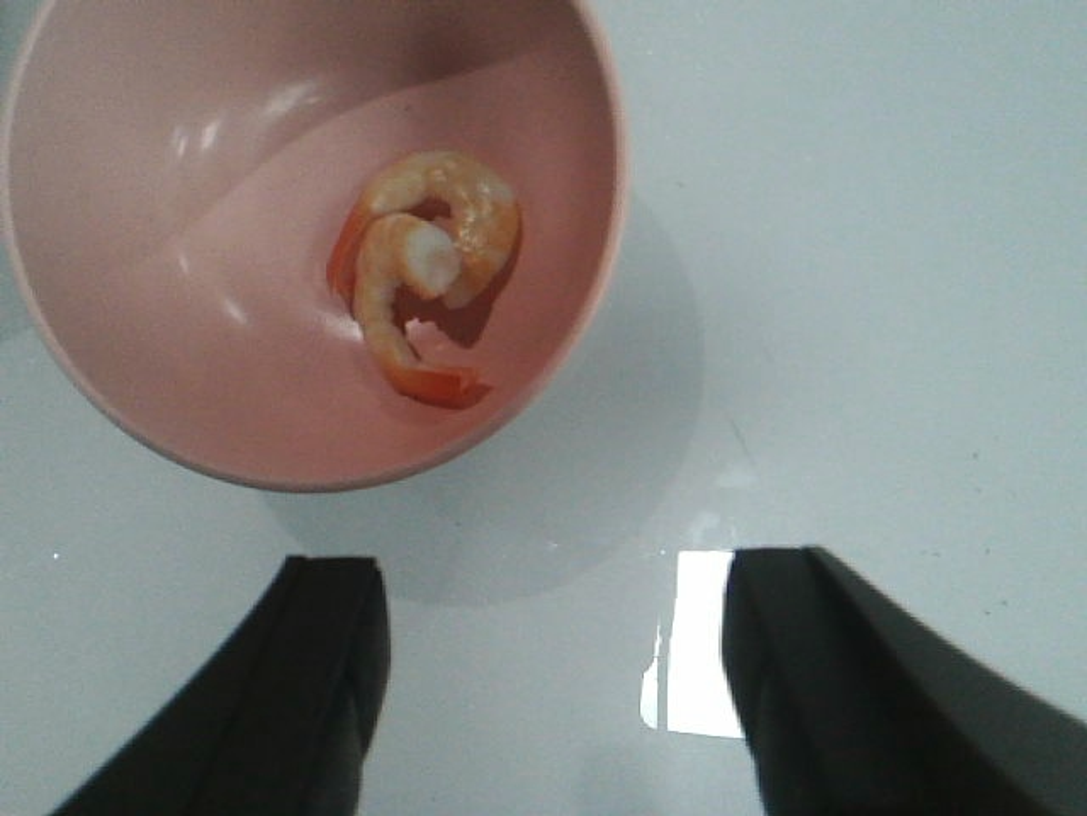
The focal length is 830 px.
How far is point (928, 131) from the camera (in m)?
0.227
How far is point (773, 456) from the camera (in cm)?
23.2
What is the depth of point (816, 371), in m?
0.230
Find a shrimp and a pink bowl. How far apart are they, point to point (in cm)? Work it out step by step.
Shrimp: at (447, 259), depth ≈ 20.7 cm
Pink bowl: at (194, 143), depth ≈ 22.0 cm
Difference in the image plane ≈ 7.5 cm
Depth difference = 22.0 − 20.7 = 1.3 cm
Total distance = √(difference in the image plane² + depth difference²) = √(7.5² + 1.3²) = 7.6 cm
